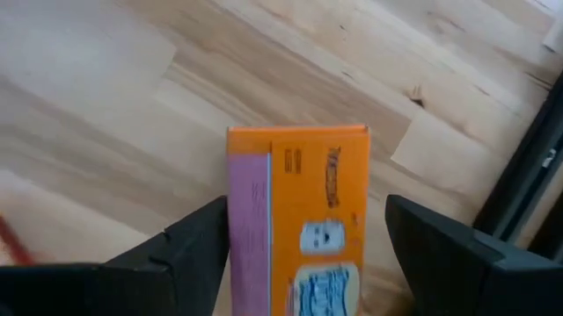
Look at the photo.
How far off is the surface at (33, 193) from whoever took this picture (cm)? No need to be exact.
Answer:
20
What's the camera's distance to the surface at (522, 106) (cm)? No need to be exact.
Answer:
22
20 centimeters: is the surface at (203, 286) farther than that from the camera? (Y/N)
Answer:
N
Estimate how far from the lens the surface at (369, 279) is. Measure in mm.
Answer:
227
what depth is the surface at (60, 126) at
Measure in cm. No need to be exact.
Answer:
19
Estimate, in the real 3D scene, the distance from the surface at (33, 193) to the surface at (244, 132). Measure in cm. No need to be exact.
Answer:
20
